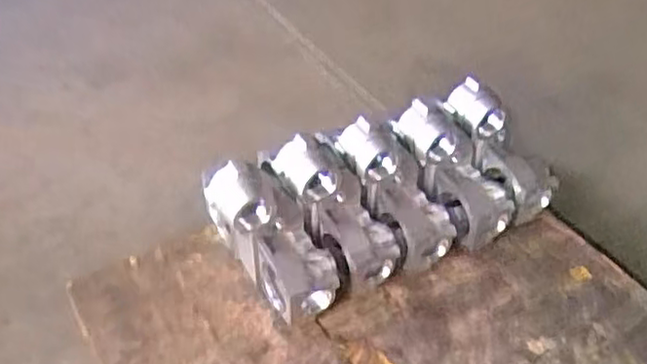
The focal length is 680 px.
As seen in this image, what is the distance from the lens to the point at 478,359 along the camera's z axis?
1544mm

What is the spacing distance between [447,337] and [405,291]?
16.6 cm

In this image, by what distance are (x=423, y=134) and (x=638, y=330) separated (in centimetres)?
70.2

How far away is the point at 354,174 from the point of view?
5.396 ft

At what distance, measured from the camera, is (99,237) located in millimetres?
1936

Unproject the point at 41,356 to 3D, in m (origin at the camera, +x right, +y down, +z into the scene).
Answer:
(-0.695, 0.431, 1.683)

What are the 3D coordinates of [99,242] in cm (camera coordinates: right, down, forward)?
(-63.2, 17.2, 192.9)

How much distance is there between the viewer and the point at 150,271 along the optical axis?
166.1cm

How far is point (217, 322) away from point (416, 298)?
485mm

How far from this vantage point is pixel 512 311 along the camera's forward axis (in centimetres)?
165.0

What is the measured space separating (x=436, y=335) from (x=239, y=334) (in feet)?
1.504

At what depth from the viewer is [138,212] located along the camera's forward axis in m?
1.999

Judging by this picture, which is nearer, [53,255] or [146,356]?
[146,356]

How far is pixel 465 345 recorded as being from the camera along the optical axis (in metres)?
1.569

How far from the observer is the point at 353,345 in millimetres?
1567

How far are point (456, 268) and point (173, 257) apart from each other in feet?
2.427

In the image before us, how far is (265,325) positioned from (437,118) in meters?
0.668

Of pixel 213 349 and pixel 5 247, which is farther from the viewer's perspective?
pixel 5 247

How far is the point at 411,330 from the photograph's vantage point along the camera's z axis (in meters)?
1.608

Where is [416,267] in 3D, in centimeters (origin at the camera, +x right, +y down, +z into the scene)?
(23.2, 21.3, 170.2)
